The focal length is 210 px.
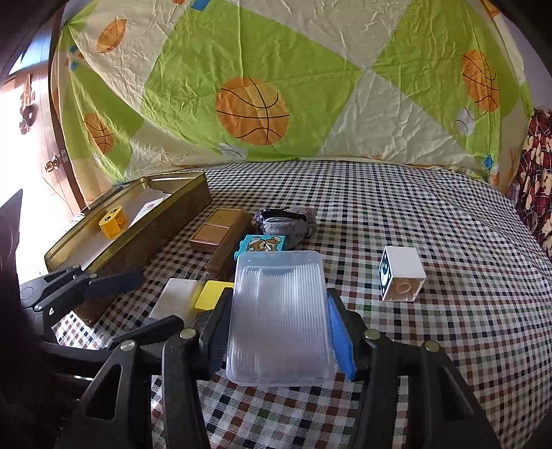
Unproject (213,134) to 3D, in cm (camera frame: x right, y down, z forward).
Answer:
(-14.7, -23.3, 42.4)

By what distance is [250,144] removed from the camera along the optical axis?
42.8 centimetres

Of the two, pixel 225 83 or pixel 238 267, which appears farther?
pixel 225 83

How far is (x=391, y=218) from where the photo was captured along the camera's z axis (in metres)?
0.252

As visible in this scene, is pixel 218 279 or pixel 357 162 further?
pixel 357 162

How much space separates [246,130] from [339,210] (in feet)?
0.901

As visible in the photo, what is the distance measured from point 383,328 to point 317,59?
436 millimetres

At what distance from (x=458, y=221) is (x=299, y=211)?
24.7cm

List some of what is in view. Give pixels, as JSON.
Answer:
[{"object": "clear plastic box", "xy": [279, 311]}]

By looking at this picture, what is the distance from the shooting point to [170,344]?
67mm

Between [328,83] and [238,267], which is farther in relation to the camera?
[328,83]

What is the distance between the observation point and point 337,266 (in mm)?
199

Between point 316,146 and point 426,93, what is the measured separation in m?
0.281

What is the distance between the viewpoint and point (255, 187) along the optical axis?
367mm

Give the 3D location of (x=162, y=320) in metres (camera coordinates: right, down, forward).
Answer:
(-0.073, 0.052, 0.113)

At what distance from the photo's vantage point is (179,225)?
27.7 centimetres

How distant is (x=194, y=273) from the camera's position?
20.9cm

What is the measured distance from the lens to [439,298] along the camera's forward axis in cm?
14.7
